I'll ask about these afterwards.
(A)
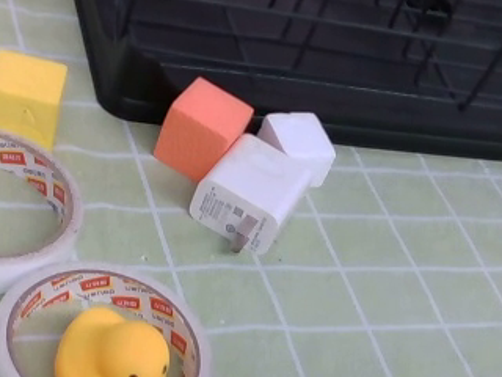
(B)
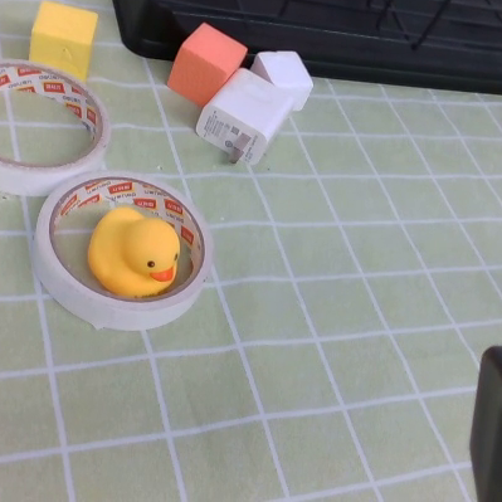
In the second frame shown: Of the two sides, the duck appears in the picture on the left.
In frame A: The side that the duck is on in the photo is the left.
